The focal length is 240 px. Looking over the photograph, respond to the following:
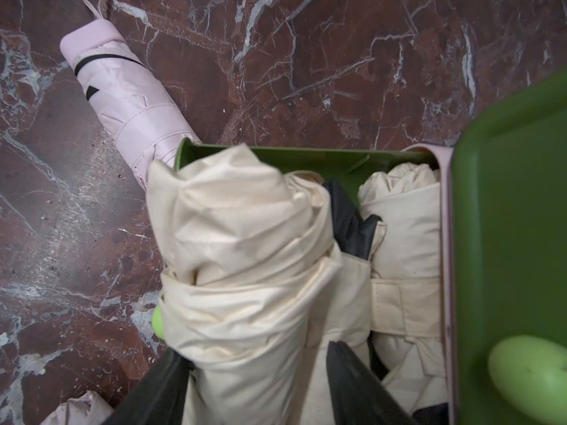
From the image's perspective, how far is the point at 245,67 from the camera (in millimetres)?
269

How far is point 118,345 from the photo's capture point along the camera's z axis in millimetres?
206

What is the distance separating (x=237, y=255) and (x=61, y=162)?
0.250 m

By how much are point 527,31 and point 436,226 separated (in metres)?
0.465

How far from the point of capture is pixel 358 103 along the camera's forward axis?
308mm

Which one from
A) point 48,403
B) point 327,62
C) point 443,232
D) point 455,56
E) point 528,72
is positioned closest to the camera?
point 443,232

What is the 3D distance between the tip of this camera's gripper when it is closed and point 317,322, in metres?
0.037

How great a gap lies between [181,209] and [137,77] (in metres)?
0.200

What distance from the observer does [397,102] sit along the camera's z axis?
325mm

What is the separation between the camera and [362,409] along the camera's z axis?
6.9 cm

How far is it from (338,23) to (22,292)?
433 millimetres

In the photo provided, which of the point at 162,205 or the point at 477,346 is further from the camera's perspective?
the point at 477,346

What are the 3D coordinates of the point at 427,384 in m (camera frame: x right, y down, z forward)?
(0.076, 0.086, 0.136)

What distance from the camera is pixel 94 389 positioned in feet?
0.644

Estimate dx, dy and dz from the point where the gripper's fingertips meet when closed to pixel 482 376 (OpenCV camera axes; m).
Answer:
(0.093, 0.013, 0.015)

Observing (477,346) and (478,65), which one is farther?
(478,65)

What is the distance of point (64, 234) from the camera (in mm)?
200

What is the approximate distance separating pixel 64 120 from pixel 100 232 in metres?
0.108

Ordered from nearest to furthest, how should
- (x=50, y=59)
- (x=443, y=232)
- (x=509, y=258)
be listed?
(x=509, y=258)
(x=443, y=232)
(x=50, y=59)

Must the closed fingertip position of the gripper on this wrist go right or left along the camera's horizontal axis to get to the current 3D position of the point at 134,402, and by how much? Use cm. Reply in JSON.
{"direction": "left", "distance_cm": 3.0}

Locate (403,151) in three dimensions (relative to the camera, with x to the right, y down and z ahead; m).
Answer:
(0.073, -0.035, 0.157)

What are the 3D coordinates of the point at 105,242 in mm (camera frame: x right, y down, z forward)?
(-170, 27, 210)

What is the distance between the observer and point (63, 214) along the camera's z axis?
20.1 cm

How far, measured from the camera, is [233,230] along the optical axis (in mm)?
62

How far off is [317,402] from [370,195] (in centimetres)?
11.5

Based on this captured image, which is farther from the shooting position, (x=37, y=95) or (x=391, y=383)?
(x=37, y=95)

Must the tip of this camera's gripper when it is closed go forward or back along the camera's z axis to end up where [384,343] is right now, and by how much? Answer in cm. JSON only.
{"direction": "forward", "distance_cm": 6.1}
